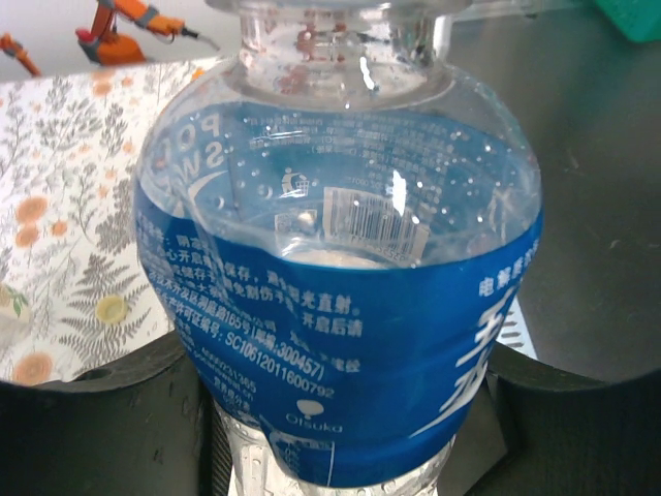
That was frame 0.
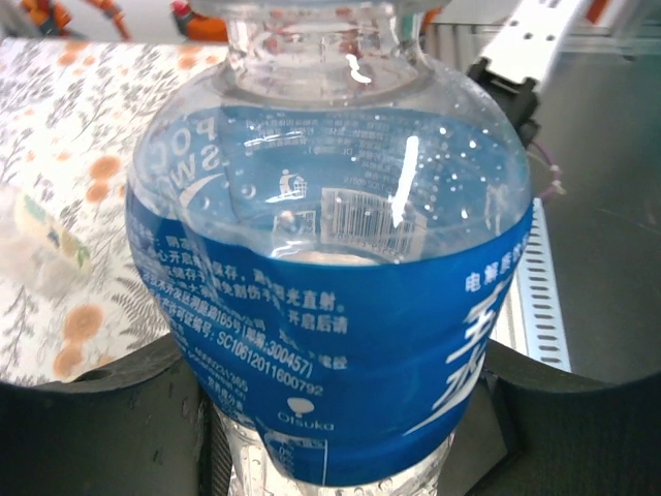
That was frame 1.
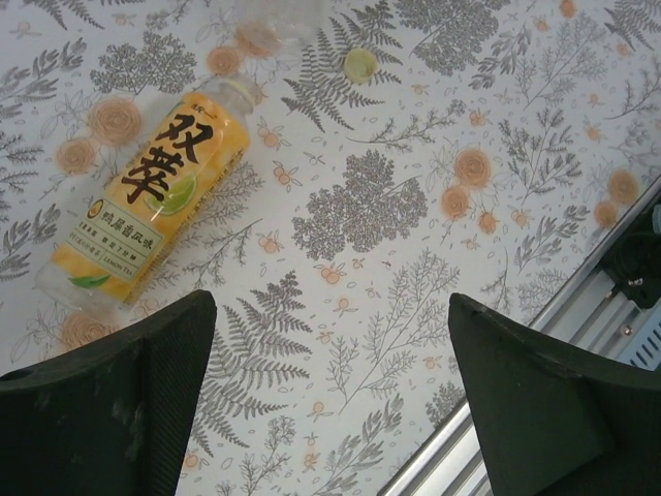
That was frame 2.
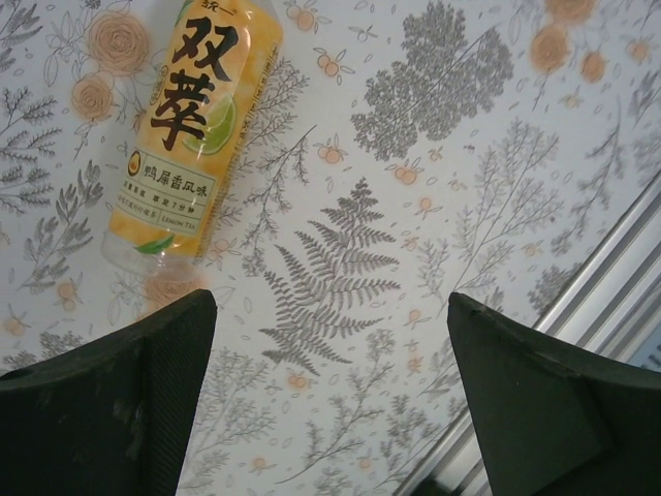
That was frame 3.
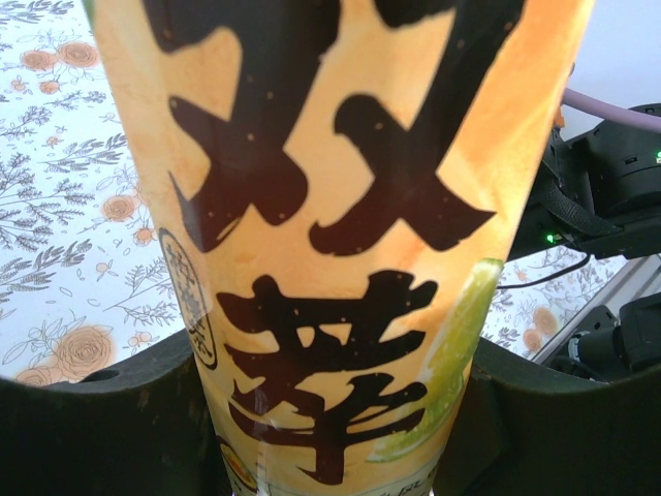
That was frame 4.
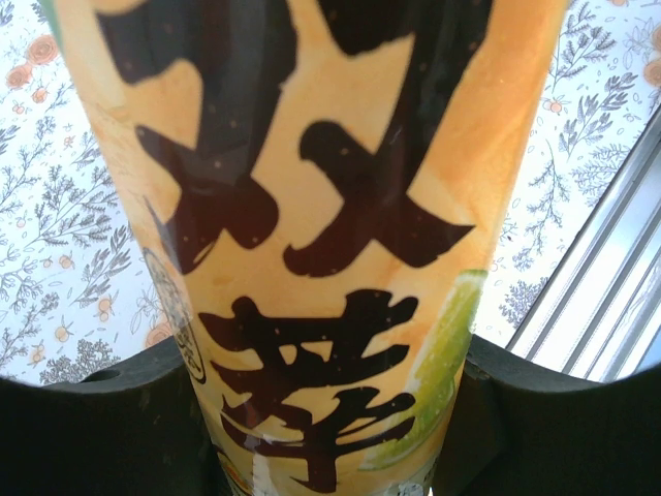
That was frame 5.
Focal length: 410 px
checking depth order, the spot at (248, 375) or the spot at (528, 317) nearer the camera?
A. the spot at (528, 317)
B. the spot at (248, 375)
B
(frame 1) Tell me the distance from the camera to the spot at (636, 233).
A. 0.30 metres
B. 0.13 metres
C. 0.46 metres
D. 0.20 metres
C
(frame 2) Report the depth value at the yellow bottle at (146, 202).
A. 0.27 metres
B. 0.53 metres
A
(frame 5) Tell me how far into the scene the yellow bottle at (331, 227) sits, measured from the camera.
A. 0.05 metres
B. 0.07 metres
A
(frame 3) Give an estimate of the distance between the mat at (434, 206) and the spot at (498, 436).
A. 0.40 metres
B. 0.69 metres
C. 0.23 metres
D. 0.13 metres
C
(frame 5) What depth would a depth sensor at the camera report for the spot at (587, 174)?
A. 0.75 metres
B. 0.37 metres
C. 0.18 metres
B
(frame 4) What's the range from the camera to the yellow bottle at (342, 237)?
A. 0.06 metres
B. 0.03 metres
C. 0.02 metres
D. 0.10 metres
A
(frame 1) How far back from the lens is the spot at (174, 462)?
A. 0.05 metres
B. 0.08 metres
B
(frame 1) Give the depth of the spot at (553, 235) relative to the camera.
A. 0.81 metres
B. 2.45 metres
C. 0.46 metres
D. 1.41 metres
C
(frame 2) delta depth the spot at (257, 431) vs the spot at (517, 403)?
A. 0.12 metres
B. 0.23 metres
B
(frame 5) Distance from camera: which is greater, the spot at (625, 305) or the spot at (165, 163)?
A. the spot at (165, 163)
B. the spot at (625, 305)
B
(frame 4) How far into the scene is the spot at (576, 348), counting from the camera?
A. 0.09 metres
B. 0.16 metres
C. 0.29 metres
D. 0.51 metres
D
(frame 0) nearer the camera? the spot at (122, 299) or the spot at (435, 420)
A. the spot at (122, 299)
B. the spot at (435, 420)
B
